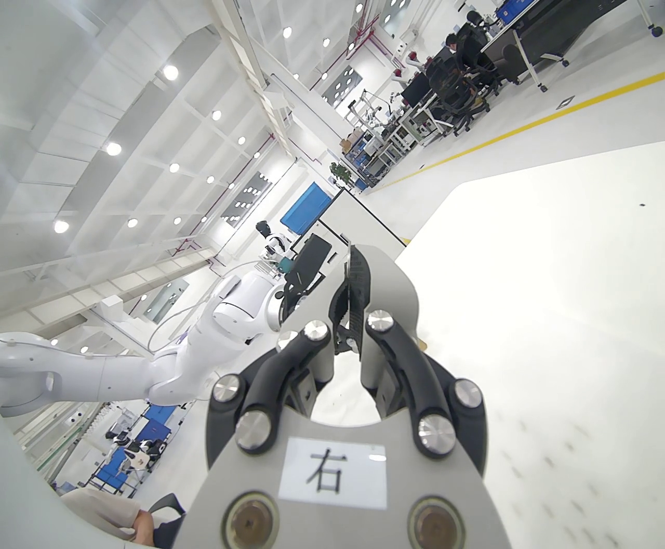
<question>Tell which is farther away: pixel <266, 142> or pixel <337, 239>.</question>
<answer>pixel <266, 142></answer>
<question>Pixel <301, 137> is how far from the camera? Round it.</question>
<answer>5.9m</answer>
<question>how far away is pixel <288, 151> from the camera in this shot
Round it.</question>
<answer>6.0m</answer>
<question>pixel <69, 342> or pixel <122, 102> nearer to camera</question>
<answer>pixel <122, 102></answer>
<question>In the actual world, pixel <122, 102> is how far from pixel <337, 239>? Round it.</question>
<answer>3.4m</answer>
